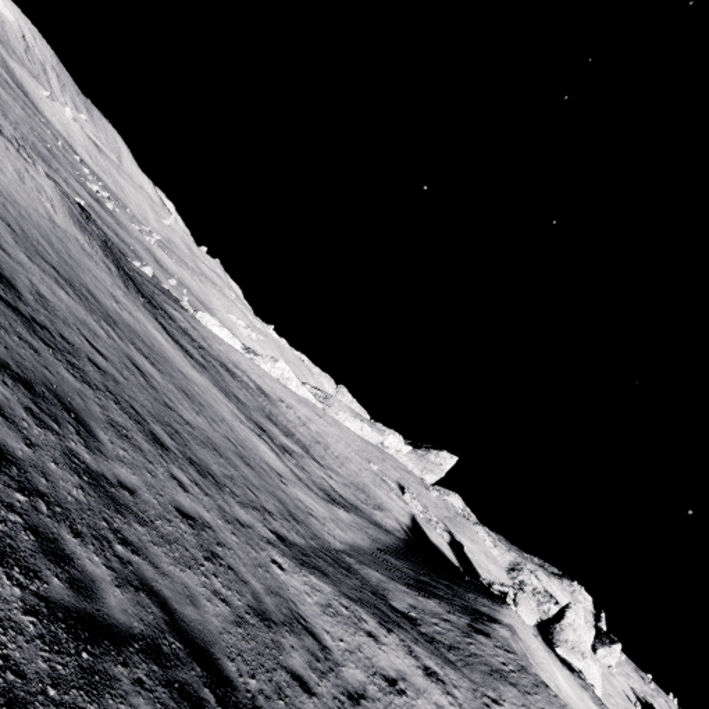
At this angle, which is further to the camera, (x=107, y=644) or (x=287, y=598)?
(x=287, y=598)

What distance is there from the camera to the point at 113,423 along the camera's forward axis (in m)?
8.24

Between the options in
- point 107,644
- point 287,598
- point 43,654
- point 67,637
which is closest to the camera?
point 43,654

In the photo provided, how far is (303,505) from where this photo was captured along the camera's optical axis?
16334 mm

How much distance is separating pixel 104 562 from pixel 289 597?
5.21m

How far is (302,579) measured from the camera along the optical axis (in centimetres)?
1003

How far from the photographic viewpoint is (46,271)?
12209mm

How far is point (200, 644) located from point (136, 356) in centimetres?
1002

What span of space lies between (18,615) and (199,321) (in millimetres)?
34835

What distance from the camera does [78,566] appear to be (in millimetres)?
4397

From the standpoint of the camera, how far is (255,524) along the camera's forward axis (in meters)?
10.7

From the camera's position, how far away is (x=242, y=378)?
94.5 ft

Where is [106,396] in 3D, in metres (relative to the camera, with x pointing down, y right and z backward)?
(0.86, -4.74, -8.94)

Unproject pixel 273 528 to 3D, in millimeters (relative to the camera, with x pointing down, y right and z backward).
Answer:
(4537, -2057, -11493)

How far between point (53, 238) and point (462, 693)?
18.5 meters

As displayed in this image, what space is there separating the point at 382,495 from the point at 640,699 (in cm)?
3257

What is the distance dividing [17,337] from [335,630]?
318 inches

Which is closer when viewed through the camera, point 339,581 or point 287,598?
point 287,598

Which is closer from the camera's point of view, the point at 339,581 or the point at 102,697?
the point at 102,697

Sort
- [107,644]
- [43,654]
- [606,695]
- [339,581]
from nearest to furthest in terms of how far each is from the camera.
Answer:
[43,654]
[107,644]
[339,581]
[606,695]

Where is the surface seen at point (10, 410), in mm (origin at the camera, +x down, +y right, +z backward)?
(691, -4037, -5568)

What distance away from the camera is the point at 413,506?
36475 mm

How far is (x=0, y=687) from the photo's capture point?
282 centimetres
